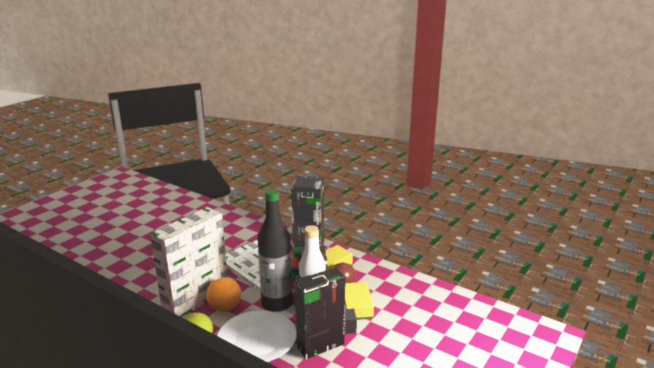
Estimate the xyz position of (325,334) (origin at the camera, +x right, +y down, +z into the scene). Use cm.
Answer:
(-0.2, 32.2, 121.4)

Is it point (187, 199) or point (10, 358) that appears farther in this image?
point (187, 199)

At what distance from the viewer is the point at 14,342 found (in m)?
1.067

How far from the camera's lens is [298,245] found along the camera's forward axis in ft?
5.208

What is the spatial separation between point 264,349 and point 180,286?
9.75 inches

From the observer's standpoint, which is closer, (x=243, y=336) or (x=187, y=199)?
(x=243, y=336)

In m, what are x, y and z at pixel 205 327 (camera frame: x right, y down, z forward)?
(-0.262, 0.310, 1.229)

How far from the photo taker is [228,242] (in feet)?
5.404

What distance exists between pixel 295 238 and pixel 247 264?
153 mm

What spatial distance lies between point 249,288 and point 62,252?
0.577 meters

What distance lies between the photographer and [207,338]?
0.690 metres

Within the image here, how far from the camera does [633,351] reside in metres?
2.268

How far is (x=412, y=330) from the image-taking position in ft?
4.258

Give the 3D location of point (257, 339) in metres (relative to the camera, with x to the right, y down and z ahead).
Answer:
(-0.155, 0.346, 1.263)

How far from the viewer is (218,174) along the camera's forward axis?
271.2 centimetres

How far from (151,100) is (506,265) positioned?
1892mm

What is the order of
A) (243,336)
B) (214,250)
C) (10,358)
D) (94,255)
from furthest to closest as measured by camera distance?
(94,255) → (214,250) → (243,336) → (10,358)

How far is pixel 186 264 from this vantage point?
130.7cm

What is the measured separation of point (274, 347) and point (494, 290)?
166.0 cm

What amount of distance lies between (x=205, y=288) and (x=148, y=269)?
9.35 inches

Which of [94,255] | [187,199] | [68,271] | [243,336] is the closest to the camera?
[68,271]

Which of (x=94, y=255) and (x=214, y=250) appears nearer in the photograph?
(x=214, y=250)

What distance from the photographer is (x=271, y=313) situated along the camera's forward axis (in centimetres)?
132.6
